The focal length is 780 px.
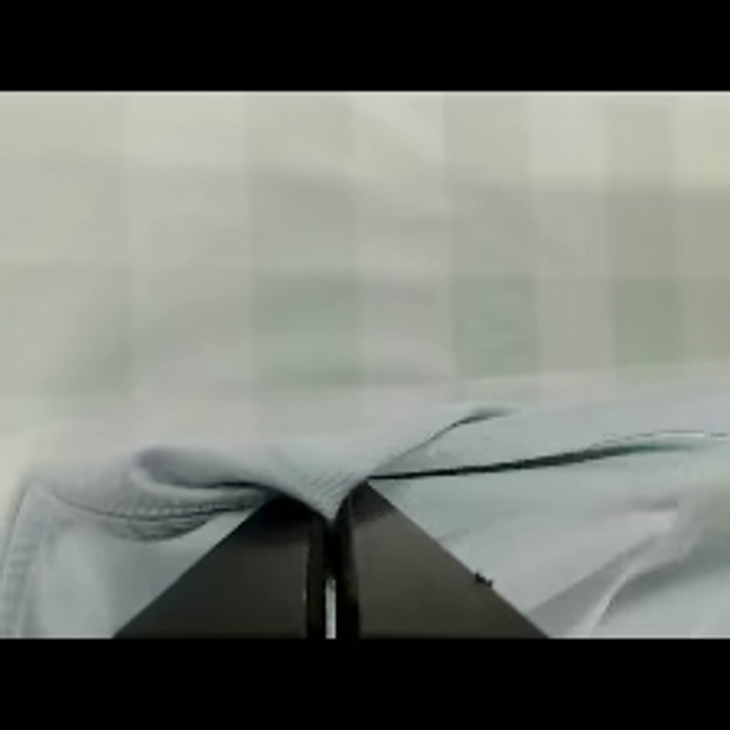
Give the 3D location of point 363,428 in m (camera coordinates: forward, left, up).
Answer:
(0.275, -0.008, -0.018)

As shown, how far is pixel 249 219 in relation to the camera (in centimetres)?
26.0

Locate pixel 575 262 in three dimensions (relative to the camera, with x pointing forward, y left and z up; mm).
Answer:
(318, -95, 47)

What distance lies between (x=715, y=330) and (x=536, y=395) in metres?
0.10

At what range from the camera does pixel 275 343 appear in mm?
262

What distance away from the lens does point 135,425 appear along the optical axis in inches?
9.54

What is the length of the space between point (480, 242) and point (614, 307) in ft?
0.23

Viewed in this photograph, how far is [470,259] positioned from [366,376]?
0.208ft

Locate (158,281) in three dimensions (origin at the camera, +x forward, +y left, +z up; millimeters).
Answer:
(247, 57, 30)

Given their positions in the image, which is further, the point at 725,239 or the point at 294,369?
the point at 725,239

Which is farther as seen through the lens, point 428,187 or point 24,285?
point 428,187

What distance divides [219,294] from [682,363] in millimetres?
209

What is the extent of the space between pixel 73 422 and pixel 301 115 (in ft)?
0.42

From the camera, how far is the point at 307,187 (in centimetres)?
27.0

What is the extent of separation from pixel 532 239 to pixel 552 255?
0.45 inches

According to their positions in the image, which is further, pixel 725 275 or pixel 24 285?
pixel 725 275

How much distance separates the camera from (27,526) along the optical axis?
0.744 feet

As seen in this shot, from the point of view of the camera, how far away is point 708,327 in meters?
0.35

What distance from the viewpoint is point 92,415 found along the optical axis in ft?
0.78

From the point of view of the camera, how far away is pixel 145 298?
245mm

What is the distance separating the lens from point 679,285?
0.34 m
